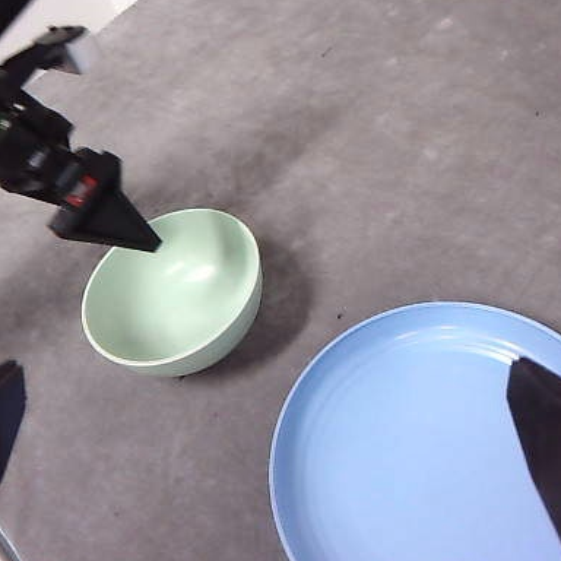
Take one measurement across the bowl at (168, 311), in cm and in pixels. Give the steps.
True span ≈ 13.6 cm
Edges: (100, 351), (255, 240)
Apparent span = √((255 − 100)² + (351 − 240)²) = 191 px
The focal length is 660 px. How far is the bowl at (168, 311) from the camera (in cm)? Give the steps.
Distance = focal length × true span ÷ apparent span = 660 × 13.6 ÷ 191 = 47.0 cm
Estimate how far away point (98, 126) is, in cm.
72.4
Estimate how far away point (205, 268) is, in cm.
52.9
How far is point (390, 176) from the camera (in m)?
0.55
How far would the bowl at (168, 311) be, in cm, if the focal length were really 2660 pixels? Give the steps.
Distance = focal length × true span ÷ apparent span = 2660 × 13.6 ÷ 191 = 189.4 cm
